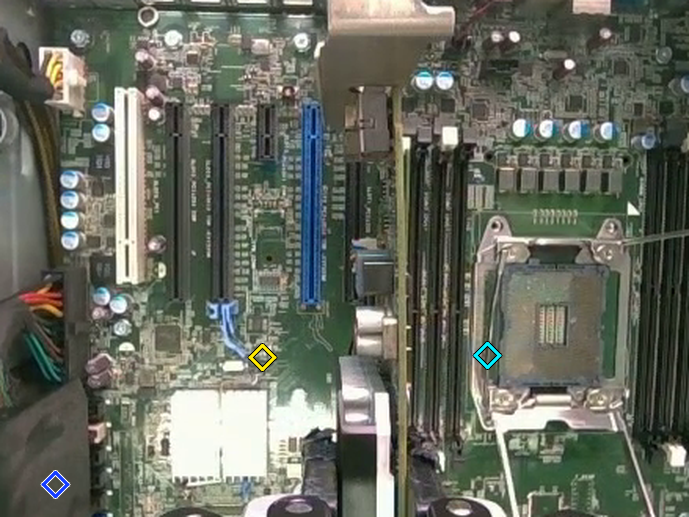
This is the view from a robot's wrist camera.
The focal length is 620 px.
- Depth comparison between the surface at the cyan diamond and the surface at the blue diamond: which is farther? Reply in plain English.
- In this photo, of the surface at the cyan diamond and the surface at the blue diamond, the more distant one is the surface at the cyan diamond.
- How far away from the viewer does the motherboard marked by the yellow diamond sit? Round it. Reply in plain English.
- The camera depth at the motherboard marked by the yellow diamond is 0.29 m.
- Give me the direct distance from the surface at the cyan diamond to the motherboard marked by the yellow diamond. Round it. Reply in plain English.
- The surface at the cyan diamond and the motherboard marked by the yellow diamond are 0.11 m apart.
